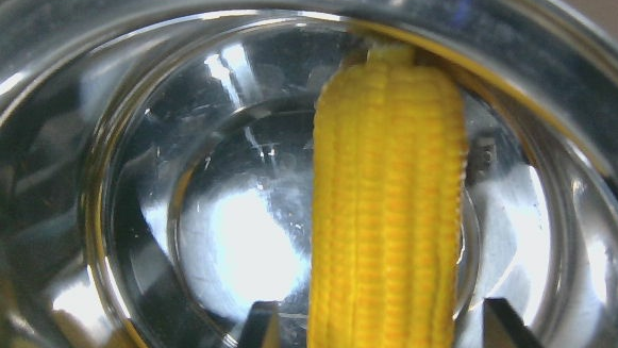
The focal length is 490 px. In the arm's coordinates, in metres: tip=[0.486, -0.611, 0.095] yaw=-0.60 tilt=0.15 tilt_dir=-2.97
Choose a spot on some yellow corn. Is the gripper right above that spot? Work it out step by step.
Yellow corn: at (388, 119)
Going straight down, the gripper lands at: (379, 323)
Error right in the picture ≈ 0.004 m
Error up in the picture ≈ 0.067 m
Picture right, in the arm's axes = (cos(yaw), sin(yaw)) = (cos(-0.60), sin(-0.60)) = (0.825, -0.565)
Picture up, in the arm's axes = (-sin(yaw), cos(yaw)) = (0.565, 0.825)
Move = error right × picture right + error up × picture up = 0.004 × (0.825, -0.565) + 0.067 × (0.565, 0.825) = (0.041, 0.053) m
Goal = tip + move = (0.486, -0.611) + (0.041, 0.053) = (0.527, -0.558) m
Length of the move = √(0.041² + 0.053²) = 0.067 m
Lined up (within 0.02 m)? 0.067 ≥ 0.02, so no
